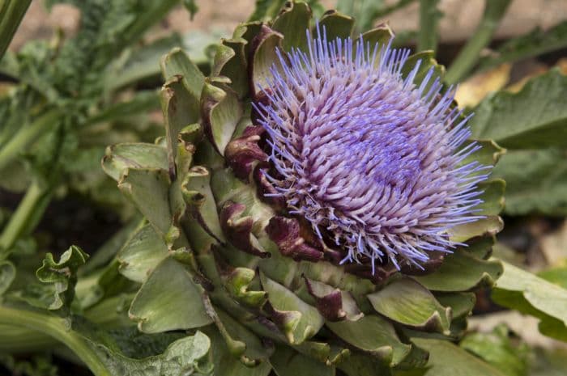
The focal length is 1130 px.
(1) What's the camera depth reading for the point at column 262, row 107? Measure in cm. No need to be exact. Number only.
Solution: 34
(2) What is the distance between the camera and the purple floret at column 369, row 150? Measure in cm. No need to be exact. Number only.
Solution: 34
(3) For the log: distance between the purple floret at column 369, row 150 and the point at column 428, row 244? Measure in cm. No need to be exact. Number only.
Solution: 3
